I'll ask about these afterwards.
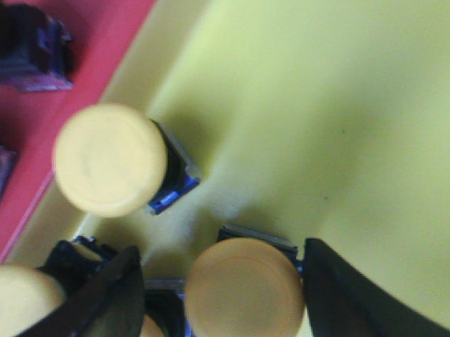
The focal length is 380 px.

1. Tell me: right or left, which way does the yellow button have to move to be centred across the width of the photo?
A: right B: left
A
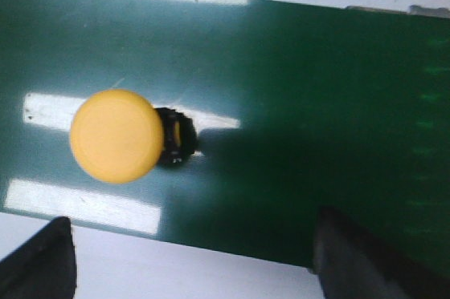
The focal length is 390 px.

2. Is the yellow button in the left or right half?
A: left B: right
A
